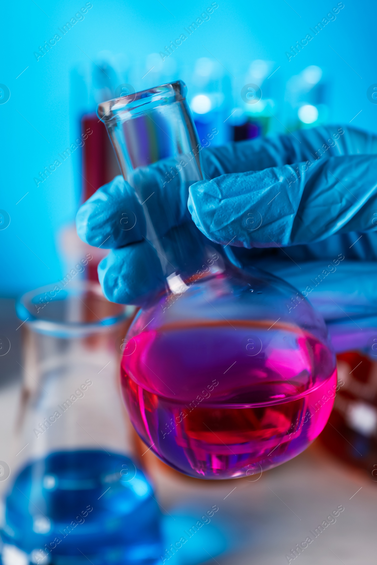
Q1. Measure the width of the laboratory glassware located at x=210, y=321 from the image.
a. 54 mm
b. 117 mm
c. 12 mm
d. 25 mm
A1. a

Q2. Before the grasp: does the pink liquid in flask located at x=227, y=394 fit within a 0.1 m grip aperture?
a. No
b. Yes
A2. b

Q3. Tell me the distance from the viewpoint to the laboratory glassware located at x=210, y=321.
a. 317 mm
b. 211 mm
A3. b

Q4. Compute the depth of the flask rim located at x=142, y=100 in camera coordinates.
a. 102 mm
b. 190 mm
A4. b

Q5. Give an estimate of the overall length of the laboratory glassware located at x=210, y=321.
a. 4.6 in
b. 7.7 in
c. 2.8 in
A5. a

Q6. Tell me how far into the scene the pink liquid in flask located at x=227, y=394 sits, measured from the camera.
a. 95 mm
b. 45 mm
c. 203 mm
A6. c

